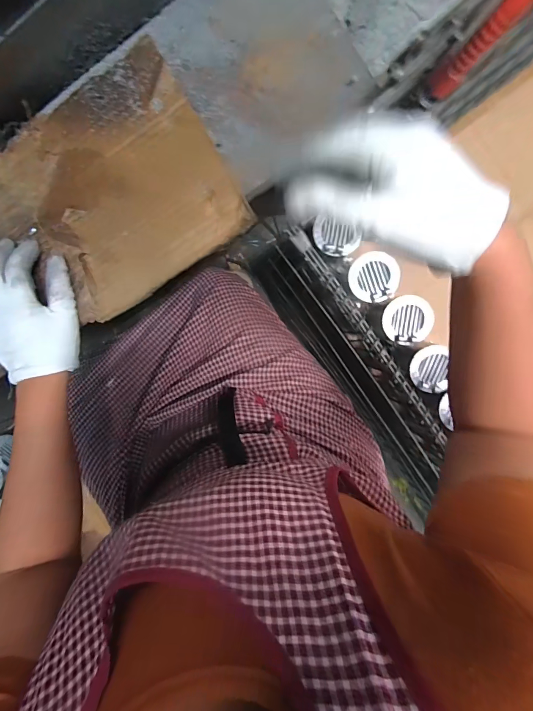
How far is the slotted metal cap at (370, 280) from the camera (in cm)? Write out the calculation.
Endpoints: (347, 277), (400, 277)
Physical size ≈ 9.7 cm
Size in the image = 400 − 347 = 53 px
Focal length ≈ 340 px
Distance = focal length × physical size ÷ size in the image = 340 × 9.7 ÷ 53 = 62.2 cm
